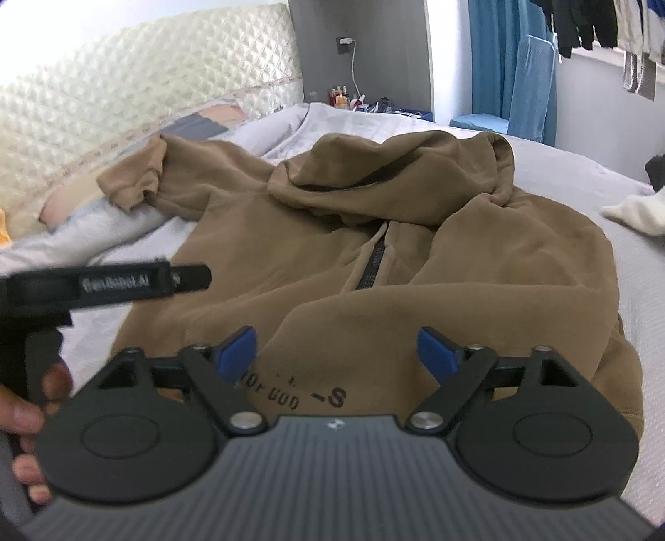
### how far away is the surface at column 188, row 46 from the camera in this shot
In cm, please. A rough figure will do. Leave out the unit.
81

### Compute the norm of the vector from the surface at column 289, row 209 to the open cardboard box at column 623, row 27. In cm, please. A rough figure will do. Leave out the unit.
Not visible

